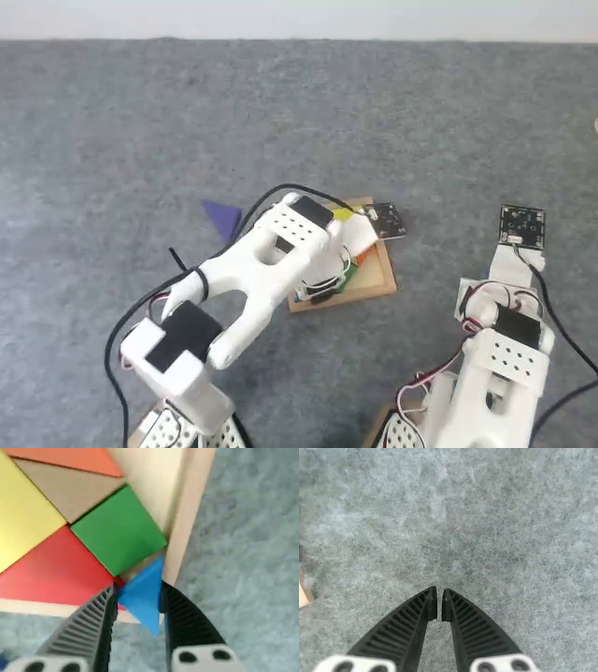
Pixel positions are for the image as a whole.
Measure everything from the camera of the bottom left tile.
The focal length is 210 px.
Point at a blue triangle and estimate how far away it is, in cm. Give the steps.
Position in the image: (142, 596)
Opposite edges: (119, 593), (159, 596)
Apparent size = √((159 − 119)² + (596 − 593)²) = 40 px
True size ≈ 2.2 cm
Depth = focal length × true size ÷ apparent size = 210 × 2.2 ÷ 40 = 11.6 cm
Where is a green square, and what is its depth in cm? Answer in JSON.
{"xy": [118, 532], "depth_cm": 10.6}
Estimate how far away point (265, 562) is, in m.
0.13
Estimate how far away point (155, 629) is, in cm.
12.3
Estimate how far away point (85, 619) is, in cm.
9.4
